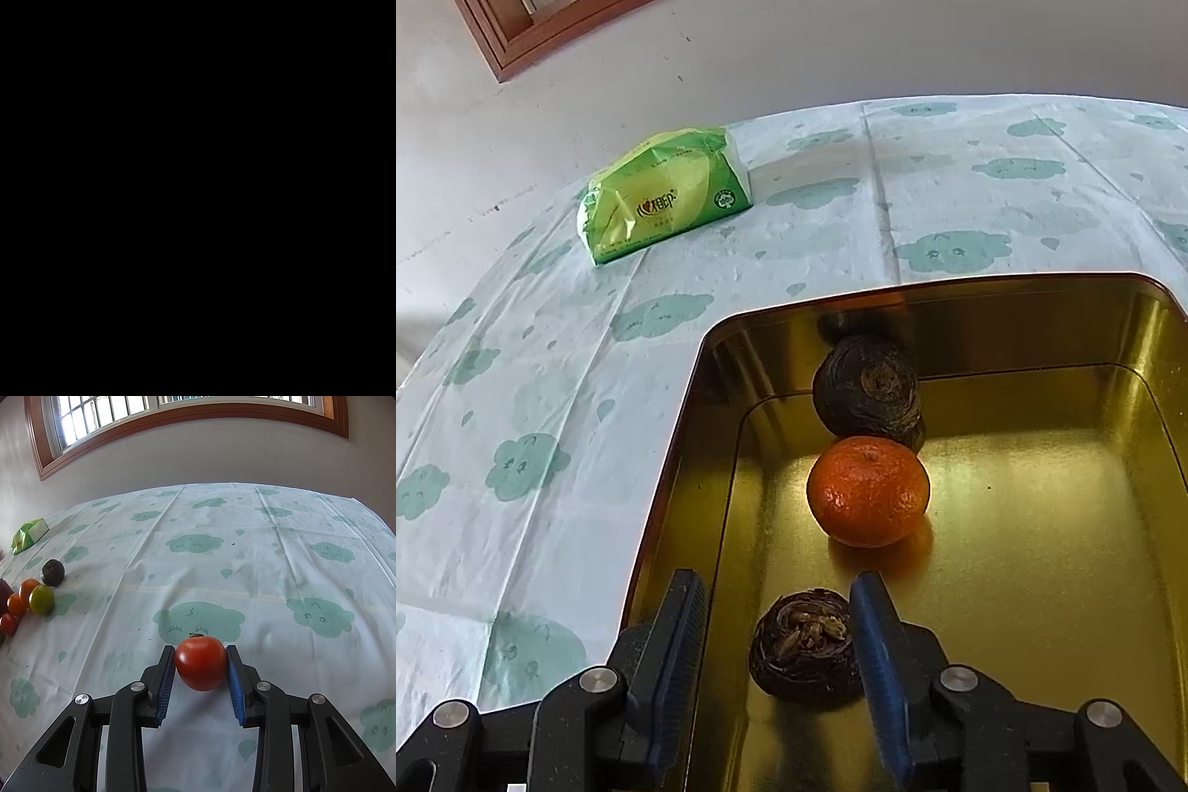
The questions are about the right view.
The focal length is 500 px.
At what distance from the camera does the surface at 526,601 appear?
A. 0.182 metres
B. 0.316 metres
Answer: A.
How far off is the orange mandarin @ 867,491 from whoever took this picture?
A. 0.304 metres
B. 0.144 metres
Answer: B.
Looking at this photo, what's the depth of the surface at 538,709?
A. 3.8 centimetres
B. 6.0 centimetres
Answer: B.
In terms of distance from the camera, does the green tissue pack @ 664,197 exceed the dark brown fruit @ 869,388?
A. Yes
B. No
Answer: A.
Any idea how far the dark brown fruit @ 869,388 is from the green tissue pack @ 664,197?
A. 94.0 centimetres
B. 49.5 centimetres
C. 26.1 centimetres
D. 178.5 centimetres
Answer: C.
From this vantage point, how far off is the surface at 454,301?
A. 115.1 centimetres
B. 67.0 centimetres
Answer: A.
